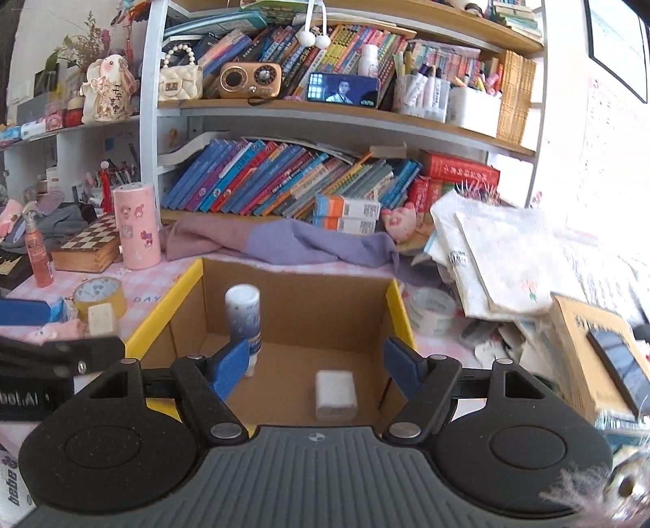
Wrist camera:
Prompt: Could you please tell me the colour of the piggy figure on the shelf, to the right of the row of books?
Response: Pink

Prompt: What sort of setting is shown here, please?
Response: A cluttered desk with bookshelves

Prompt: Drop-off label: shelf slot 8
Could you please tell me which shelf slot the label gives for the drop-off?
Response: Slot 8

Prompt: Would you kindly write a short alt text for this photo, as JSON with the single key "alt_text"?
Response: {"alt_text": "A black gripper in front of an open cardboard box on a cluttered desk, with shelves full of books behind it."}

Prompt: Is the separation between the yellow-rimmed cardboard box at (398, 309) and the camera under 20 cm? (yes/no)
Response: no

